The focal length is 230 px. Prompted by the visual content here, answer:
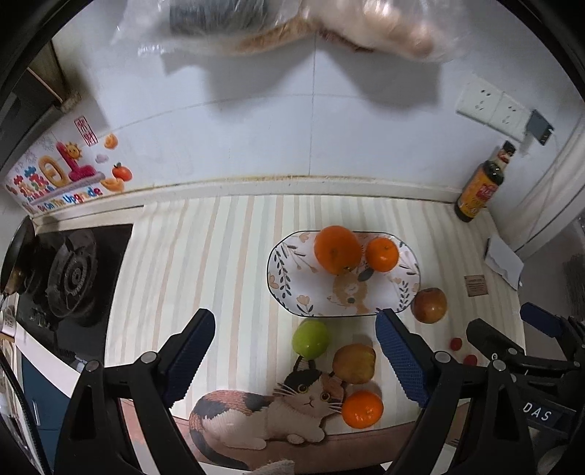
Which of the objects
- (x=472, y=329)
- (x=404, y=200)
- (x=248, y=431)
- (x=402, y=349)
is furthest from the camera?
(x=404, y=200)

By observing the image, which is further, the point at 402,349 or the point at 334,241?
the point at 334,241

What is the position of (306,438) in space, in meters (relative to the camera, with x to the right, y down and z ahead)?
(0.021, 0.298, 0.257)

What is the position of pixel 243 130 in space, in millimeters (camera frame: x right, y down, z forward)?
(-85, -201, 341)

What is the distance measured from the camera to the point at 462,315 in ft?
1.114

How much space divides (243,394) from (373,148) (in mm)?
482

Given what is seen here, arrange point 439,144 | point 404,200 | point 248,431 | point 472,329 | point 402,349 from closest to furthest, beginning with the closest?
point 402,349 < point 472,329 < point 248,431 < point 439,144 < point 404,200

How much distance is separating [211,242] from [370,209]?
335 millimetres

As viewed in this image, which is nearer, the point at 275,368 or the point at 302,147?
the point at 275,368

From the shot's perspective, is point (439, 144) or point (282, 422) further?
point (439, 144)

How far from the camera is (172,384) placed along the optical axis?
0.062 meters

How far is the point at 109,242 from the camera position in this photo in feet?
1.393

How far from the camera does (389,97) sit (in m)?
0.271

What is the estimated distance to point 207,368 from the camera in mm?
312

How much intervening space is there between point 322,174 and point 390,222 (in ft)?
0.571

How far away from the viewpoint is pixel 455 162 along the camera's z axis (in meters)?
0.367

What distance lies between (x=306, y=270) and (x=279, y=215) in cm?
13.2

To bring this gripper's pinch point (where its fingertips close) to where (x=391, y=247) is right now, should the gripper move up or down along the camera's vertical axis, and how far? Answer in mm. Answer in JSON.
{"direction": "up", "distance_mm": 36}

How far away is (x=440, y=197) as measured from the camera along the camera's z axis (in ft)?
1.505

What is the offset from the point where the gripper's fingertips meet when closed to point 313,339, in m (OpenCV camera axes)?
(0.028, 0.095, 0.165)

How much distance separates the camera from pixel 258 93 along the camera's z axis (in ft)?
0.910

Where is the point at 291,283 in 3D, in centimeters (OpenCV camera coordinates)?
(-0.3, 6.0, 37.4)

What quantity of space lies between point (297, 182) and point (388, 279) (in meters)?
0.259

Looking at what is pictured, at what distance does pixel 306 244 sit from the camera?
1.325ft

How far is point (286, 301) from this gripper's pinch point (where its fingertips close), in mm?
222

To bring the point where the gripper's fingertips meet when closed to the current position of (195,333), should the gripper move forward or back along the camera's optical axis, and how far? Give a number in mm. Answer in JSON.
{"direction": "back", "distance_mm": 45}

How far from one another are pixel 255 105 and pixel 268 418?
1.610 ft
